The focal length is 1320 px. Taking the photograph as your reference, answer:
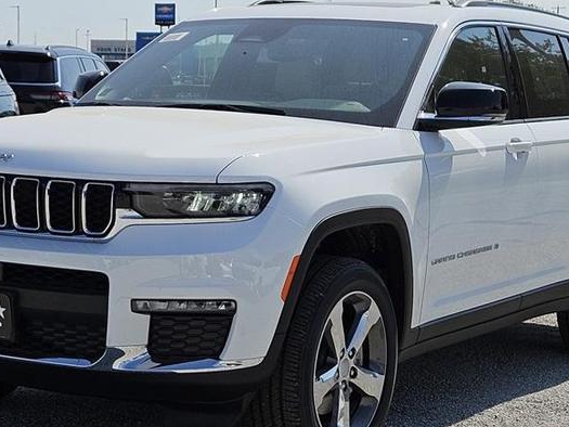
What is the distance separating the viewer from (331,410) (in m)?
5.11

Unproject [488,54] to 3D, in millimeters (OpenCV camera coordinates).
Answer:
(981, -765, 6399)

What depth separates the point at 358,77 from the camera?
5851 millimetres

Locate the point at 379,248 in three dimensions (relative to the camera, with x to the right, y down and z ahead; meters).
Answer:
(0.40, 0.15, 5.53)

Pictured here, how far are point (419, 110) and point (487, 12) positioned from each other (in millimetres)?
1116

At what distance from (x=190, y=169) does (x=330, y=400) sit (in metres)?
1.15

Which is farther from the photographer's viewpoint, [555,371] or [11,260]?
[555,371]

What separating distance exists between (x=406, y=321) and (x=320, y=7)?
1832 millimetres

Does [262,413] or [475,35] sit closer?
[262,413]

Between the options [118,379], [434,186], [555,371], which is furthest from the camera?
[555,371]

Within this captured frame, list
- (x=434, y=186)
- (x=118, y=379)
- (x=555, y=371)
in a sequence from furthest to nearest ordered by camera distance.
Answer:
1. (x=555, y=371)
2. (x=434, y=186)
3. (x=118, y=379)

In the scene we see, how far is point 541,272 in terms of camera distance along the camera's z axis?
6.65m

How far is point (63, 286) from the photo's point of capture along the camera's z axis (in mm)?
4615

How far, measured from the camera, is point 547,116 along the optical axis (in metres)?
6.84

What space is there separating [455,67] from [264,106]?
3.03ft

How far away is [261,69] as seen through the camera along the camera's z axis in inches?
238

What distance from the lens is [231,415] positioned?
4.72 meters

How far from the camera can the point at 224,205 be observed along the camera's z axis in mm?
4590

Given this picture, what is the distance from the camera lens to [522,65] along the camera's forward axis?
671 cm

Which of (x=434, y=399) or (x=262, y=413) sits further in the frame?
(x=434, y=399)

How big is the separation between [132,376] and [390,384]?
1253 millimetres

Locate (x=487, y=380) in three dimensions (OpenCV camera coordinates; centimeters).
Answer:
(105, 87, 693)

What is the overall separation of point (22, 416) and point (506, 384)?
2.55 metres
